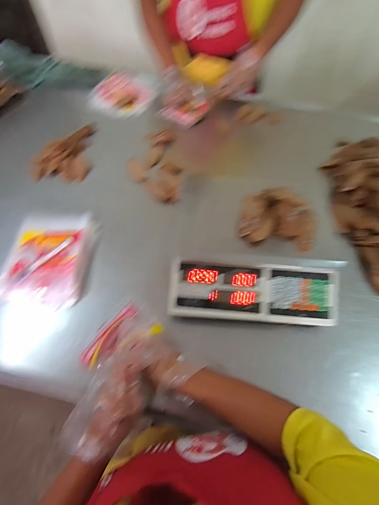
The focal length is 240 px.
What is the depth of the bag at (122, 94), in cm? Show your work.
Edge pixels: (89, 94), (156, 94)
Actual size ~ 25.7 cm
Size in the image = 156 - 89 = 67 px
Depth = focal length * actual size / size in the image = 240 * 25.7 / 67 = 92.1 cm
